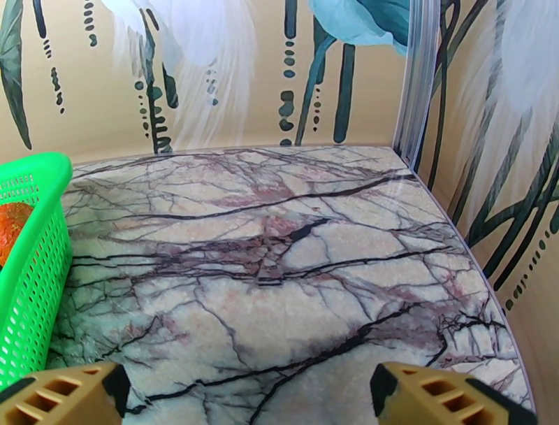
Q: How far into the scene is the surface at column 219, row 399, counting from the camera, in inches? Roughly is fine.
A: Roughly 6in
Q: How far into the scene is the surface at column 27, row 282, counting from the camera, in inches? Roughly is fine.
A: Roughly 6in
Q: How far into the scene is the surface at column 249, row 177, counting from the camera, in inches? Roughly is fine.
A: Roughly 13in
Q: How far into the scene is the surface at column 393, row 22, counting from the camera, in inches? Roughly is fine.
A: Roughly 12in
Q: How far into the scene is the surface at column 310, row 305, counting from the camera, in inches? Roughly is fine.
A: Roughly 8in
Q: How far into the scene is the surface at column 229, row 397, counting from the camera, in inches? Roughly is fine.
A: Roughly 6in
